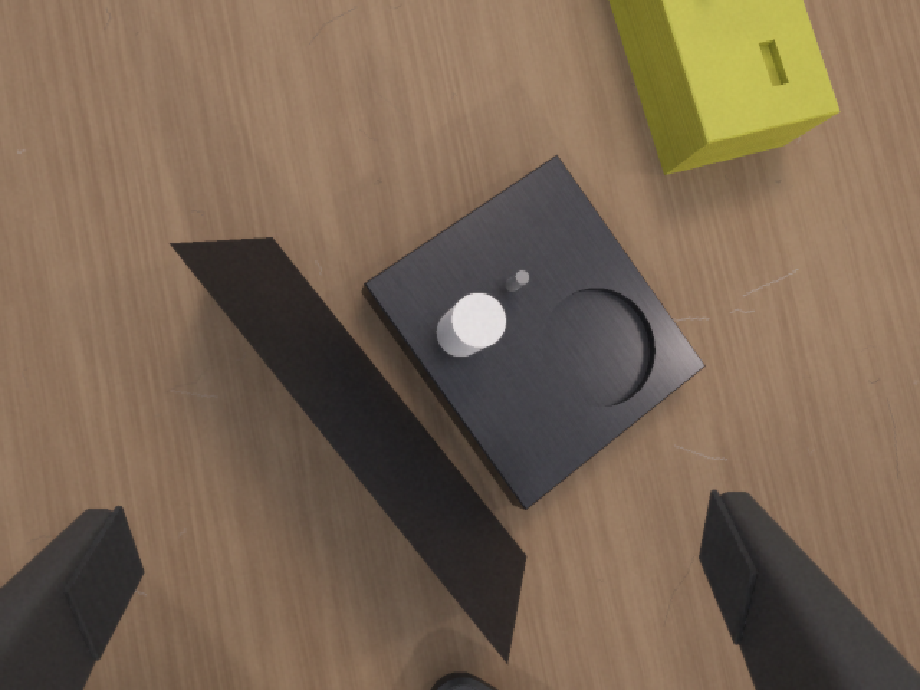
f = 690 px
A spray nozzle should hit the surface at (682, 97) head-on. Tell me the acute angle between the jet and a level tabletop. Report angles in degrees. 0
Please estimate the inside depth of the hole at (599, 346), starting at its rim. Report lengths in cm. 0.4
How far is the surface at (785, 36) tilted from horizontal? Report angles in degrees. 0
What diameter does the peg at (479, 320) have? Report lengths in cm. 1.5
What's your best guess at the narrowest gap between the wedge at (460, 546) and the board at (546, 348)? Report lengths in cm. 0.7
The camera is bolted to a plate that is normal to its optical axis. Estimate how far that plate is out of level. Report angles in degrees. 12
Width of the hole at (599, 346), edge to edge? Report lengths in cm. 3.8
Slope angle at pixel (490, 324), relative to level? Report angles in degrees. 0
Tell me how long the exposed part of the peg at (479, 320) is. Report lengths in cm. 2.7
